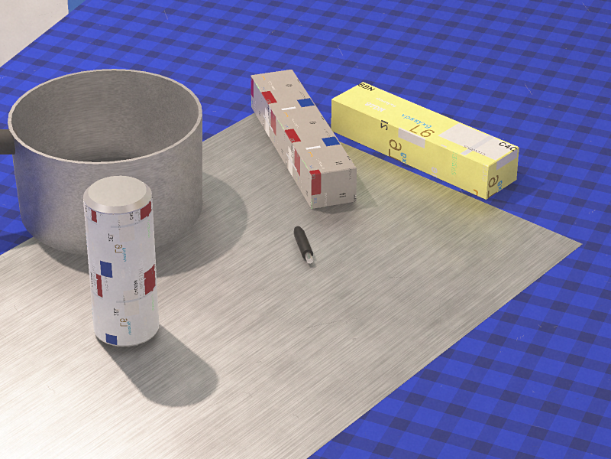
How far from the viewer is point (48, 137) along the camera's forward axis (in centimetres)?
158.2

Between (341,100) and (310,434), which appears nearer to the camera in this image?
(310,434)

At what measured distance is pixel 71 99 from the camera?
1581mm

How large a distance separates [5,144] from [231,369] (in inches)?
11.66

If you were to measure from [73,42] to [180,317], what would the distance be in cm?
51.8

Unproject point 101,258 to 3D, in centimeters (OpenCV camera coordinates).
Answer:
(-15.9, 2.2, 133.5)

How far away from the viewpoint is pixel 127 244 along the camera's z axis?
132.5 centimetres

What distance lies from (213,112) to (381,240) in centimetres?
27.9

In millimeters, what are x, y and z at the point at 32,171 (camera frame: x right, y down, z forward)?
(-234, -49, 1470)

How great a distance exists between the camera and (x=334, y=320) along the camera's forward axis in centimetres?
141.4

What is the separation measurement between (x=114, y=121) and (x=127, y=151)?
0.111 ft

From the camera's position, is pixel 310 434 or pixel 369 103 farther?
pixel 369 103

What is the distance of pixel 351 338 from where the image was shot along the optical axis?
1.393m

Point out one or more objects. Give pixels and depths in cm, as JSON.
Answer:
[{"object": "can", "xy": [121, 260], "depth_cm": 133.2}, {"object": "box", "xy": [425, 140], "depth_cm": 159.2}]

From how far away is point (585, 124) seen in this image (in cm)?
168.9

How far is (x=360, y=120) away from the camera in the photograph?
164.2 centimetres

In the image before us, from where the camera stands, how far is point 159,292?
1.447 m
